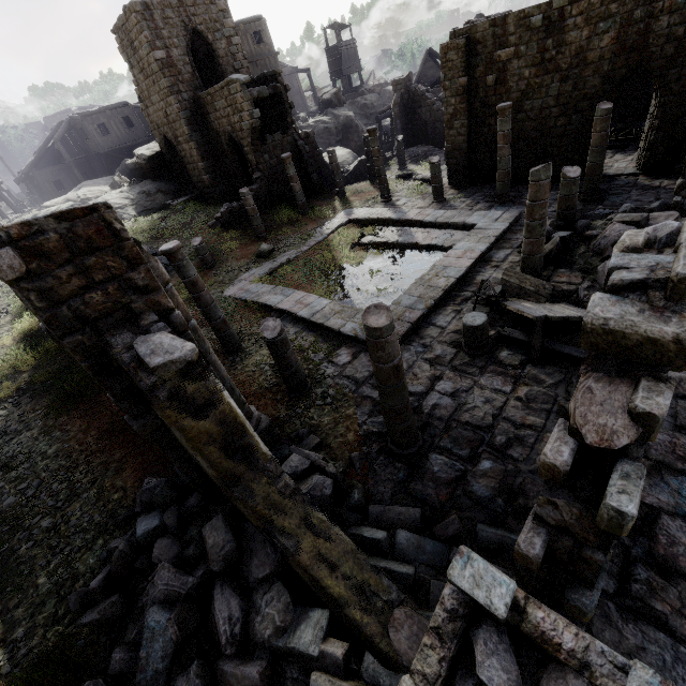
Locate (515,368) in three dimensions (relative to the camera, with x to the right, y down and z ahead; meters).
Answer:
(4.07, 0.60, 8.12)

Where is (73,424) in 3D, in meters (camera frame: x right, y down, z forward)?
(-7.73, 2.35, 9.84)

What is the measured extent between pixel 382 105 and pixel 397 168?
2815 cm

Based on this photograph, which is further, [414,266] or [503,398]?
[414,266]

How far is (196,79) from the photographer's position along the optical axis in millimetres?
21312

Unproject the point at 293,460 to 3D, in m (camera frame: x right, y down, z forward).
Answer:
(-0.97, 2.28, 6.66)

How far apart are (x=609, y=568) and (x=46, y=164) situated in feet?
166

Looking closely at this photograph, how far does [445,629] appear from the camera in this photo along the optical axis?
275cm

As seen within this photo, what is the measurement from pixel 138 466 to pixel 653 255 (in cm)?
1008

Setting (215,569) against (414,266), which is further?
(414,266)

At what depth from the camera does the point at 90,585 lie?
571 cm

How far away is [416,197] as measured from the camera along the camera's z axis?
1995 centimetres

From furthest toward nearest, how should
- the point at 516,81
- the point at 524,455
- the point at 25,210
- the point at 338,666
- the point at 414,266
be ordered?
the point at 25,210 > the point at 516,81 > the point at 414,266 > the point at 524,455 > the point at 338,666

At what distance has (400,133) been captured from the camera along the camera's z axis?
29234 millimetres

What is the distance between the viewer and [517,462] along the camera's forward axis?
6.34 metres

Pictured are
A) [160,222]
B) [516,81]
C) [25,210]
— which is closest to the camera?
[516,81]

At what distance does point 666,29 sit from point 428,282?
1249cm

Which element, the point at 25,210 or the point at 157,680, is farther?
the point at 25,210

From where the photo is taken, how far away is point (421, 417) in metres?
7.72

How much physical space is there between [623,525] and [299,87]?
60083mm

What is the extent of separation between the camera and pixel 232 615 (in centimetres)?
462

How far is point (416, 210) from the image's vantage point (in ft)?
56.7

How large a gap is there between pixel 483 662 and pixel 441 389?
19.5ft
